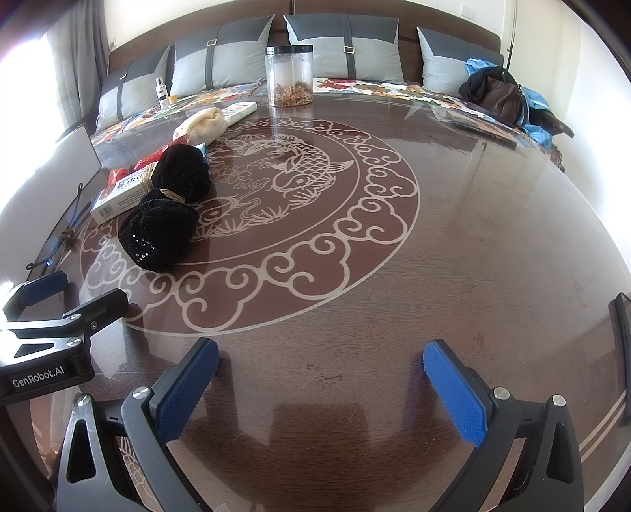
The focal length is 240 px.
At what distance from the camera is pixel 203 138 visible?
9.08 inches

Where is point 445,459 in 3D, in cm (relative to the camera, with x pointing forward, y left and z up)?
(7.8, -6.0, -9.1)

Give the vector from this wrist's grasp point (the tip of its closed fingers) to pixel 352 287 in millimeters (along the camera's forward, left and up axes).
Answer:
(7, -17, 27)

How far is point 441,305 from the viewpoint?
0.129 metres

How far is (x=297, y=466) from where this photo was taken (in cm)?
8.1

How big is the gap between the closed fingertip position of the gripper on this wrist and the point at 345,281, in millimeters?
35

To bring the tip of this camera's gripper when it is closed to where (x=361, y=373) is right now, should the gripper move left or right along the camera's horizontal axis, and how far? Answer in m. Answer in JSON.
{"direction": "right", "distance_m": 0.019}

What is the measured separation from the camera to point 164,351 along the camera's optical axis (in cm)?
11.1

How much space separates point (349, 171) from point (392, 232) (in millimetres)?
84

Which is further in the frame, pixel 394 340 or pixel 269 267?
pixel 269 267

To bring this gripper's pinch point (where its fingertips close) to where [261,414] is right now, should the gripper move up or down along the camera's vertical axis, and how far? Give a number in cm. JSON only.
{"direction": "down", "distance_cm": 3.0}

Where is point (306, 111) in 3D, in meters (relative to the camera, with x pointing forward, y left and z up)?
(0.326, 0.021, 0.253)

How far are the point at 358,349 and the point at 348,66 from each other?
4.000 feet

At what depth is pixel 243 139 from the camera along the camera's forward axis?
26.3cm

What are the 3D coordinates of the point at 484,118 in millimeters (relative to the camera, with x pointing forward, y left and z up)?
(689, -688, 637)

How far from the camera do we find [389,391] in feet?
0.335

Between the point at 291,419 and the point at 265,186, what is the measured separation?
17.5 cm

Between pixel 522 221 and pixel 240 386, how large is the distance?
0.913 ft

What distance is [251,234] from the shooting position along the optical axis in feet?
0.530

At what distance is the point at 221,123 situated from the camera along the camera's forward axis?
23.6 cm

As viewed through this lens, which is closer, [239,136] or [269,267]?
[269,267]

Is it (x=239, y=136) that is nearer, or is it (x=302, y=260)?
(x=302, y=260)

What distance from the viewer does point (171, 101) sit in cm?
77.2

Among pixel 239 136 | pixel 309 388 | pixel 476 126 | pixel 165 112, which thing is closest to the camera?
pixel 309 388

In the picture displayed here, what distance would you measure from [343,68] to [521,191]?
1047 millimetres

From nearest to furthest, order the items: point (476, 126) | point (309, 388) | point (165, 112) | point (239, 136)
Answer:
point (309, 388) → point (239, 136) → point (476, 126) → point (165, 112)

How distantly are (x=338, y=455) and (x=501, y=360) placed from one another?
0.104m
